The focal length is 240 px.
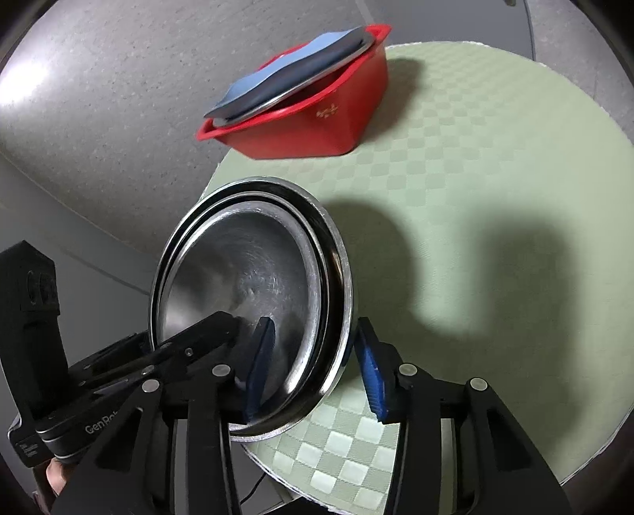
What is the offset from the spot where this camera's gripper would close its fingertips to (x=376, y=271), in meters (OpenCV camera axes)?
(0.037, -0.033, 0.017)

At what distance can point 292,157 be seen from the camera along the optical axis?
23.2 cm

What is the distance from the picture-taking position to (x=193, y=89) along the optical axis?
684 millimetres

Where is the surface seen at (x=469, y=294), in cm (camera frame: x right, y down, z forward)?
(8.5, 1.6, 11.4)

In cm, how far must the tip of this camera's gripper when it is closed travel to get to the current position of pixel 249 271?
5.6

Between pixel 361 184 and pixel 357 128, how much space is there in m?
0.058

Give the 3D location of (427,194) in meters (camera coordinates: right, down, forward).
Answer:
(0.077, -0.048, 0.150)

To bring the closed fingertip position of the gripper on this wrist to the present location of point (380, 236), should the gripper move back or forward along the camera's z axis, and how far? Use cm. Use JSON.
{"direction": "forward", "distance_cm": 2.5}

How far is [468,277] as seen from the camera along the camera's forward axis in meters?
0.118

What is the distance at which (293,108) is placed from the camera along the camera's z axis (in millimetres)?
143

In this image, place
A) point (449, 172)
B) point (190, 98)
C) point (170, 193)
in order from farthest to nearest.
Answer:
point (170, 193), point (190, 98), point (449, 172)

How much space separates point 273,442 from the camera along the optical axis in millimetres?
127

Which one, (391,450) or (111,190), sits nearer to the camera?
(391,450)

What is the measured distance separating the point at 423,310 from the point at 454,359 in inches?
1.29

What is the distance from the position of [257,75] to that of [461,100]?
0.734 ft

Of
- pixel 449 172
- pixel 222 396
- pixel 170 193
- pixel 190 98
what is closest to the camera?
pixel 222 396

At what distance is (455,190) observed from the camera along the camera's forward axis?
0.463 ft

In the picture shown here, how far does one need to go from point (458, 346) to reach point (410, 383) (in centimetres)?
5.7

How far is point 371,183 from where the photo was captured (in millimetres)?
175

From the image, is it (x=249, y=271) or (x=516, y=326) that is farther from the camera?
(x=249, y=271)

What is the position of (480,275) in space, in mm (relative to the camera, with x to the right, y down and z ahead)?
(93, 6, 114)

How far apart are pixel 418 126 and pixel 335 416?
229mm

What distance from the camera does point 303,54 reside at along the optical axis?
0.201 meters

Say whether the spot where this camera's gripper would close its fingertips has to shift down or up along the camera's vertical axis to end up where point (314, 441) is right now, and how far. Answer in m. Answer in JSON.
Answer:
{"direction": "down", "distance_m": 0.066}

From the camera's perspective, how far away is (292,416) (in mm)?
96

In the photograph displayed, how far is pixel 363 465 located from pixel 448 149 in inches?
8.67

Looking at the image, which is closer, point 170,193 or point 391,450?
point 391,450
